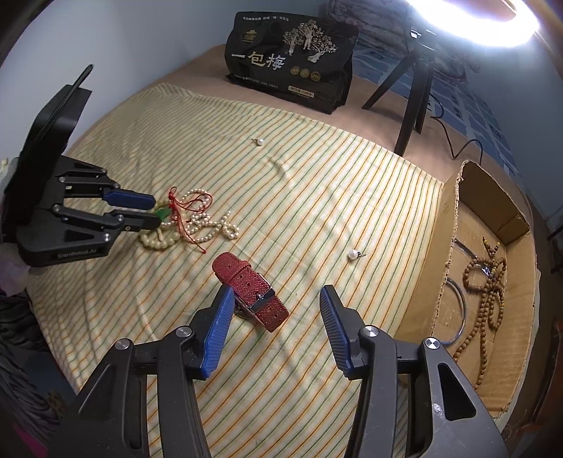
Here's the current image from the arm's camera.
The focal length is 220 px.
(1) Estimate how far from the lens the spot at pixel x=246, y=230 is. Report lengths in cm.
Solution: roughly 19.9cm
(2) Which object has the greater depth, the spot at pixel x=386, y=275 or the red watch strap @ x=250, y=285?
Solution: the spot at pixel x=386, y=275
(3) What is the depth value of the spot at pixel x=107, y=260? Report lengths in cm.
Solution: roughly 18.4cm
